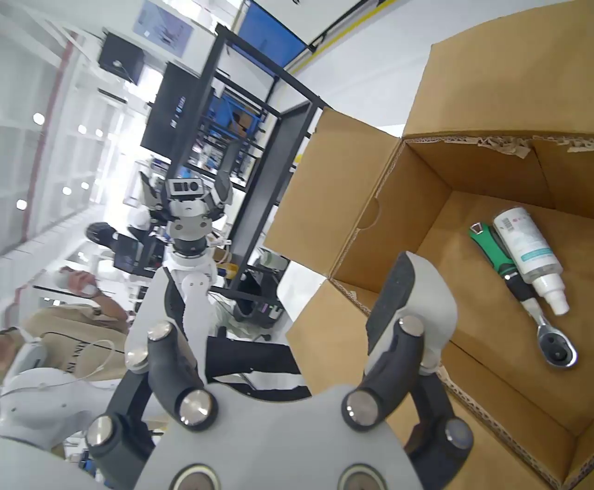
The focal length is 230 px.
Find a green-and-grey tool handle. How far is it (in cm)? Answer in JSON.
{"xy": [485, 237], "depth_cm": 29.6}
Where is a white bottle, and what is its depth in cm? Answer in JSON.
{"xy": [529, 237], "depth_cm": 24.8}
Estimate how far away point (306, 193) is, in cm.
36.8
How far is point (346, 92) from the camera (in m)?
2.039
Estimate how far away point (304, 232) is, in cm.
37.3
